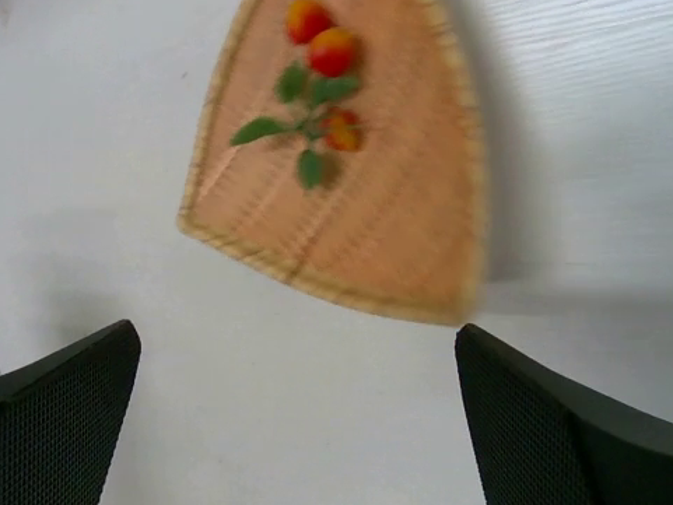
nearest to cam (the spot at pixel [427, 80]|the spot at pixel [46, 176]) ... spot at pixel [427, 80]
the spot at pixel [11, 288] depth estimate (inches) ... 25.9
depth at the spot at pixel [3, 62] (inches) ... 21.3
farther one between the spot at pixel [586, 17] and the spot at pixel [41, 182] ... spot at pixel [41, 182]
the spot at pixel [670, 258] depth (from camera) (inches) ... 9.9
